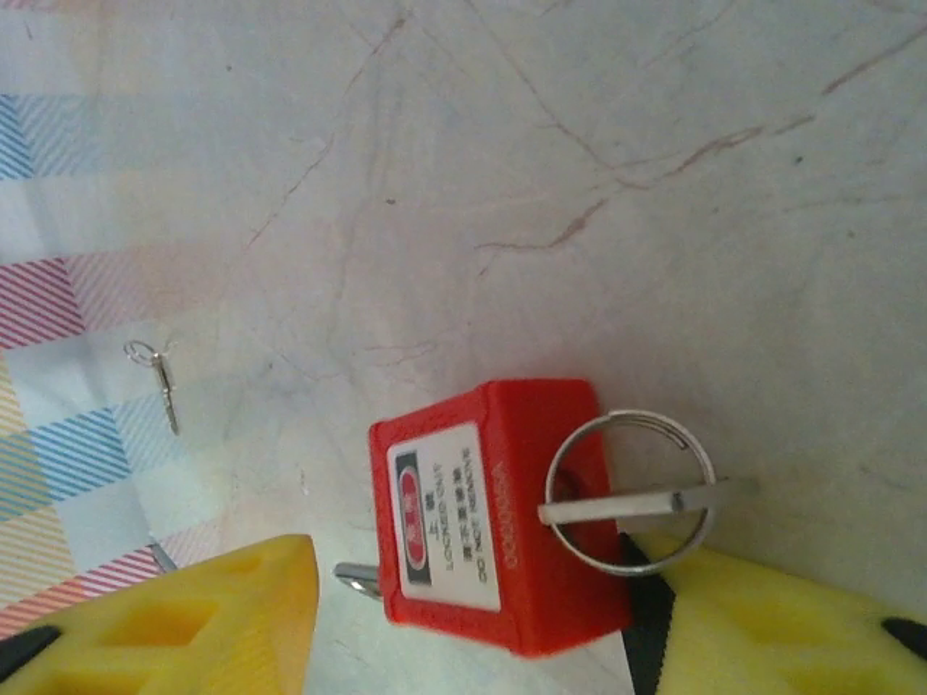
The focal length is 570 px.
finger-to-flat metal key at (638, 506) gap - 3.5 centimeters
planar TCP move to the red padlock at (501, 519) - right: 0.5 centimeters and up: 1.6 centimeters
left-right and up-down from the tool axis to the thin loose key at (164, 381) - left: 18.2 centimeters and down: 9.8 centimeters
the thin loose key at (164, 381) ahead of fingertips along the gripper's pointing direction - 23.4 centimeters
